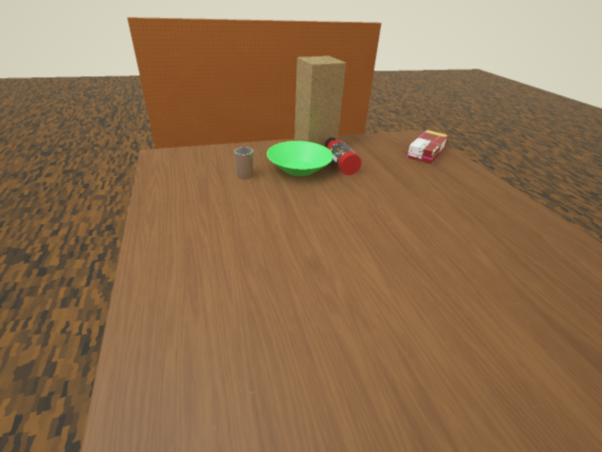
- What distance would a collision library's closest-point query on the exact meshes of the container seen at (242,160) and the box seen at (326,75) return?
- About 146 mm.
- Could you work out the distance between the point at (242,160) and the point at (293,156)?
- About 136 mm.
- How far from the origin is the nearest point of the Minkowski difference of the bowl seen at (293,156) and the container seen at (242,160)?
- About 30 mm.
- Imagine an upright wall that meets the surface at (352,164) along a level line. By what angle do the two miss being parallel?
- About 0°.
